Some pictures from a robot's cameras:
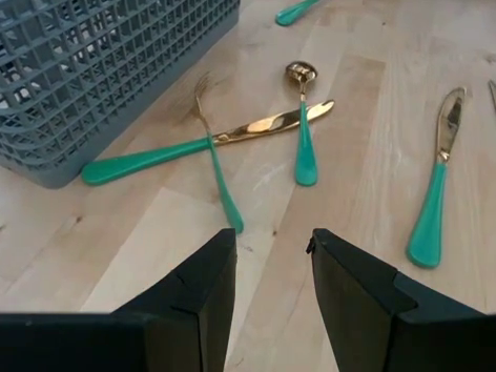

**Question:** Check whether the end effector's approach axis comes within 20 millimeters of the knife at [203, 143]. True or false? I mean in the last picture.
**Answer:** False

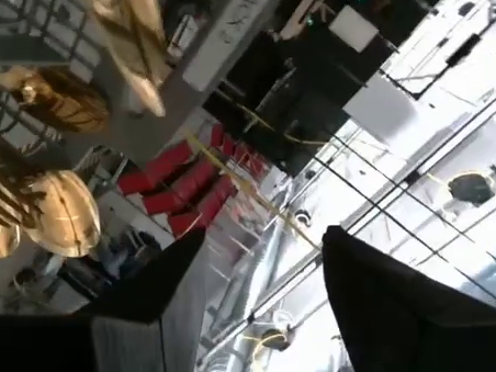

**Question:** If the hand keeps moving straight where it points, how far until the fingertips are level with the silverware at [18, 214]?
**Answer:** Measured along the approach axis, the fingertips are short of the silverware at [18, 214] by 51 millimeters.

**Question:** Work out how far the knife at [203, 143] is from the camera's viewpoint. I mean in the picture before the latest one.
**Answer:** The range from the camera to the knife at [203, 143] is 285 millimeters.

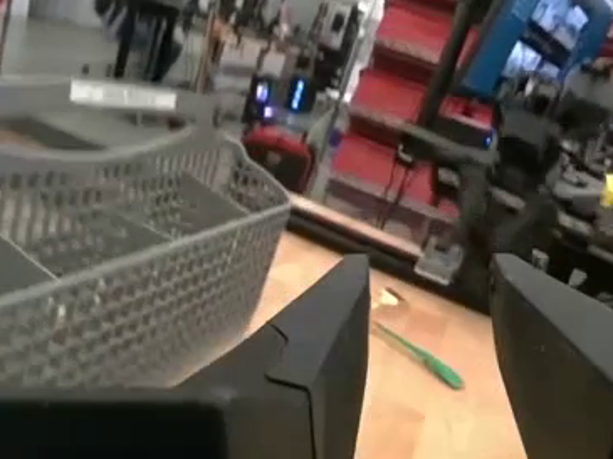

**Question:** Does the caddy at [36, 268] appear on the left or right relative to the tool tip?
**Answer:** The side of the gripper that the caddy at [36, 268] is on is the left.

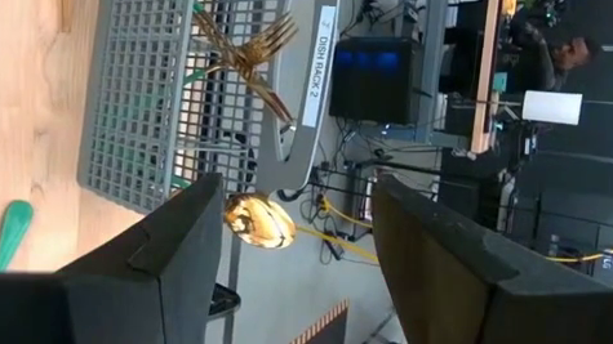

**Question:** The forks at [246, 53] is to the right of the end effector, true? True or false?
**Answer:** False

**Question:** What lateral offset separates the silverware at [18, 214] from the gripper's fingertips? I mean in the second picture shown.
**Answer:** Relative to the jaws, the side-to-side position of the silverware at [18, 214] is 108 millimeters to the left.

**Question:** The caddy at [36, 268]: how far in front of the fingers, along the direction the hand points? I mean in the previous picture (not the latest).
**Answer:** Measured along the approach axis, the fingertips are short of the caddy at [36, 268] by 146 millimeters.

